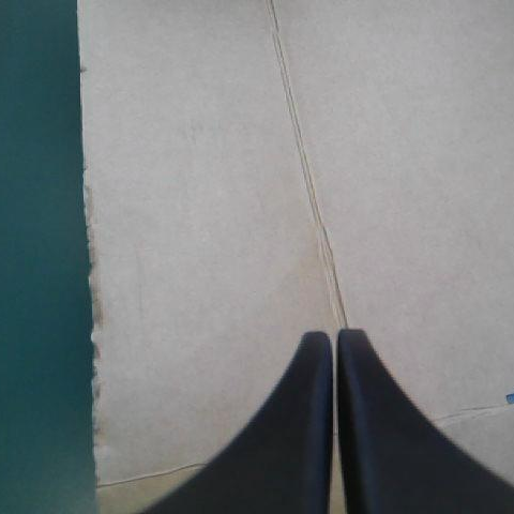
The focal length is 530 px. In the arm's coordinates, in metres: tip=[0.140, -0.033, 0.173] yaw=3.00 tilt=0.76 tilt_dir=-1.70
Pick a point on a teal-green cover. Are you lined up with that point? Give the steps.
Teal-green cover: pixel (41, 316)
Where the gripper would land if lowered vertically: (339, 407)
Error right in the picture ~ -0.131 m
Error up in the picture ~ 0.042 m
Picture right, in the arm's axes = (cos(yaw), sin(yaw)) = (cos(3.00), sin(3.00)) = (-0.990, 0.141)
Picture up, in the arm's axes = (-sin(yaw), cos(yaw)) = (-0.141, -0.990)
Move = error right * picture right + error up * picture up = -0.131 * (-0.990, 0.141) + 0.042 * (-0.141, -0.990) = (0.124, -0.060) m
Target = tip + move = (0.140, -0.033) + (0.124, -0.060) = (0.264, -0.093) m
Distance to move = sqrt(0.124**2 + (-0.060)**2) = 0.138 m
Lined up (within 0.02 m)? 0.138 >= 0.02, so no
